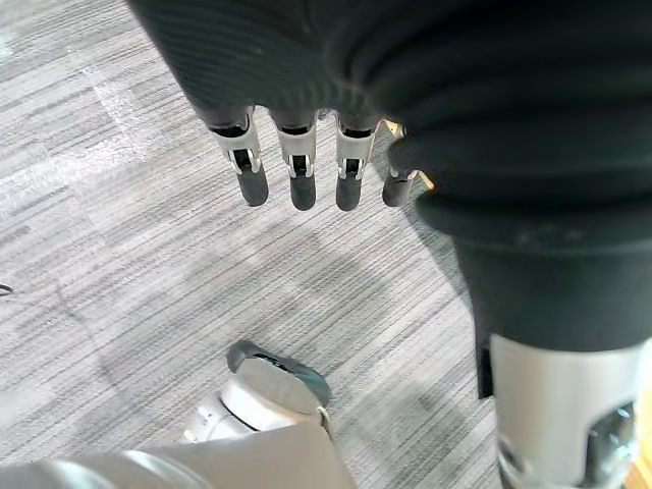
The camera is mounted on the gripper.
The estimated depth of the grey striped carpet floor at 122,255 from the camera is 49.1 centimeters.
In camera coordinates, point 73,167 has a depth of 50.5 centimeters.
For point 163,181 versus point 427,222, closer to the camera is point 427,222.
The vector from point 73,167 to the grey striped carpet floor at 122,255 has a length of 17.0 centimeters.
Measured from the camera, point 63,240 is 48.2 centimeters away.
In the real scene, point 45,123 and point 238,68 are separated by 66.2 centimeters, point to point.
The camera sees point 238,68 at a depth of 7.0 centimeters.
